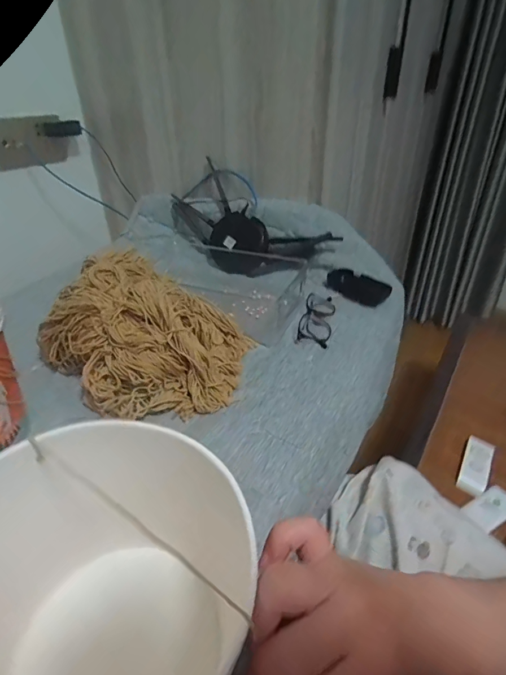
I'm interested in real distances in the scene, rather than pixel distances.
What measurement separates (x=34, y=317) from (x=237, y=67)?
565 mm

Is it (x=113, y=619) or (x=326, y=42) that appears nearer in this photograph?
(x=113, y=619)

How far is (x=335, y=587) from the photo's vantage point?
0.187 metres

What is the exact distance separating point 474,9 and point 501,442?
154.1 centimetres

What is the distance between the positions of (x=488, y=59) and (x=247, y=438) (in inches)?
71.68

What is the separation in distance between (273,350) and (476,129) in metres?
1.719

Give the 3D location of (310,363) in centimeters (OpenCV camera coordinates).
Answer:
(7.6, 3.4, 51.3)

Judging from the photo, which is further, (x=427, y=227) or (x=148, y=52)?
(x=427, y=227)

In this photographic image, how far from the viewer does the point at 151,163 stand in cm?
88.7

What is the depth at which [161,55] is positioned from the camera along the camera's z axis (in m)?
0.743

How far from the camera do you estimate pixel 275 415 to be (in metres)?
0.438

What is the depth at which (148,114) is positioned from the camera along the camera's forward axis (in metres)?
0.823

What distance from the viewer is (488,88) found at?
1562 mm

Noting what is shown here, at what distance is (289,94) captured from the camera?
0.662 metres

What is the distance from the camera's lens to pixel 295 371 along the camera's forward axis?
1.643ft

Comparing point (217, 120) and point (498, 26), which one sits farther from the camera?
point (498, 26)

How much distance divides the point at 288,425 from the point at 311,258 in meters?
0.414

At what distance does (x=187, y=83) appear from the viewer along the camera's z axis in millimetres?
757

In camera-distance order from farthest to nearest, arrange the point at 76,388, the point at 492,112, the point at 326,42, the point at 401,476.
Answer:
the point at 492,112, the point at 326,42, the point at 401,476, the point at 76,388

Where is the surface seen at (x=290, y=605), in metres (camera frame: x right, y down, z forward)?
(0.017, 0.121, 0.176)

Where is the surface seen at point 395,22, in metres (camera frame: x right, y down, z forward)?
(0.317, -0.703, 0.873)

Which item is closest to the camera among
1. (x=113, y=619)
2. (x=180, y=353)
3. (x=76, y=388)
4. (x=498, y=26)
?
(x=113, y=619)

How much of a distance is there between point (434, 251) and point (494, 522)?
62.33 inches
